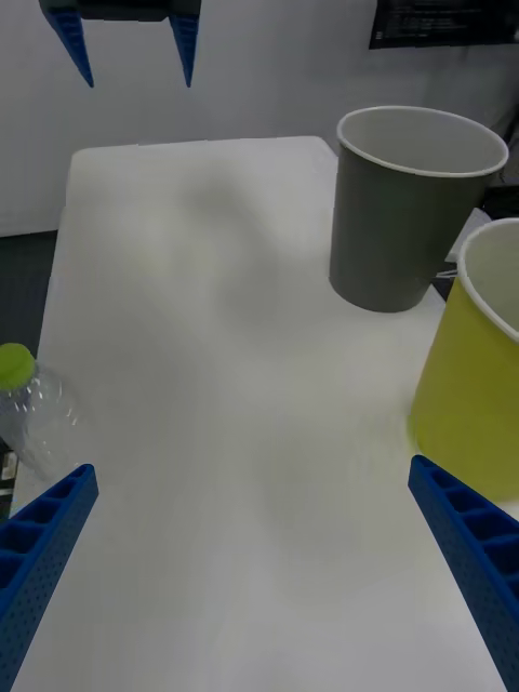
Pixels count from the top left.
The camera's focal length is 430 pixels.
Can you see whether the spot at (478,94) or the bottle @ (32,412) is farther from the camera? spot at (478,94)
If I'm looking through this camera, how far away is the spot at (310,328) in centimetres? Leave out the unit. 61.7
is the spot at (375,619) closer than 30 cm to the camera no
